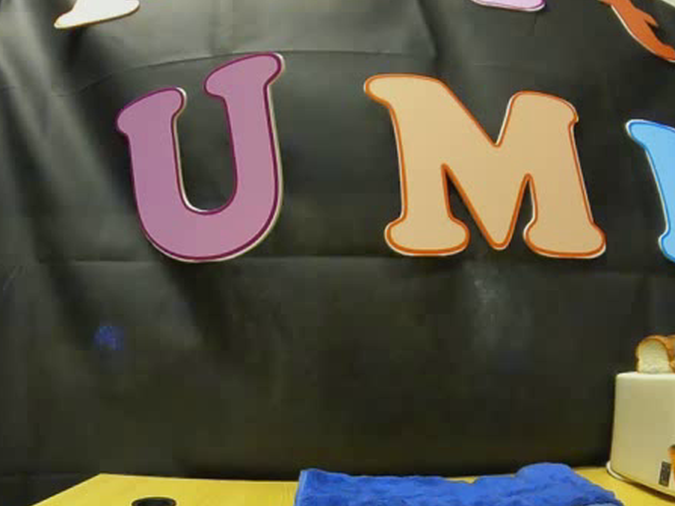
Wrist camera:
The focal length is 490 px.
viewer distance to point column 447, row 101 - 682mm
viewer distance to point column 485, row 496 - 394mm
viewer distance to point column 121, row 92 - 716mm
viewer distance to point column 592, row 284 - 640mm
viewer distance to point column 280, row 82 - 710mm
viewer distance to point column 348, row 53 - 730mm
